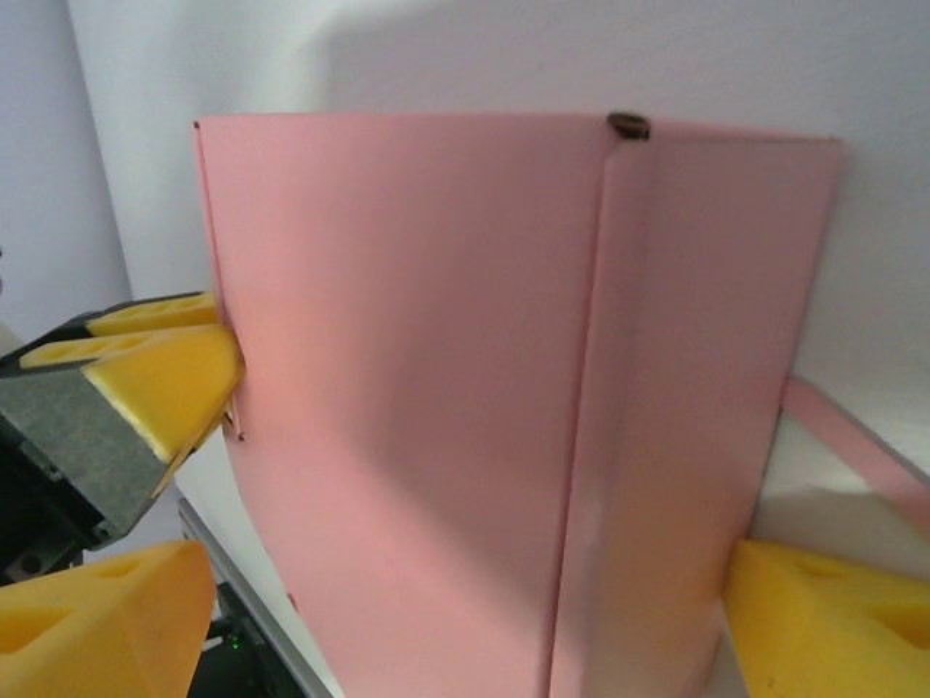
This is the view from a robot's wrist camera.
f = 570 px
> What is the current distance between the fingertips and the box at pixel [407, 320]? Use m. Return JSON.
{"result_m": 0.042}
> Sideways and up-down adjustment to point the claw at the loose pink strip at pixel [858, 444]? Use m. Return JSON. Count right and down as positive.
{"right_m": 0.052, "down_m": -0.028}
